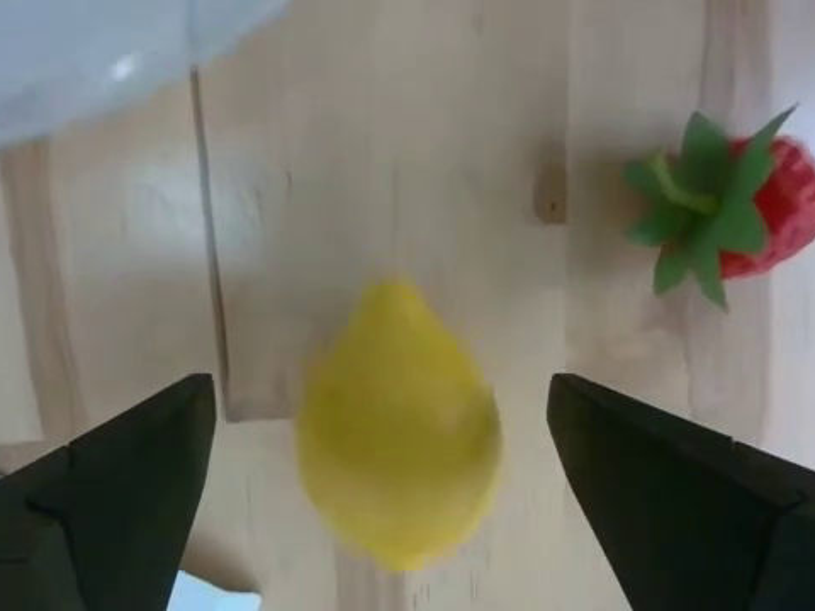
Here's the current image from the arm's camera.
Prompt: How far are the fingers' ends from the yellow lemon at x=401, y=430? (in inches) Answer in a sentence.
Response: It's 0.3 inches.

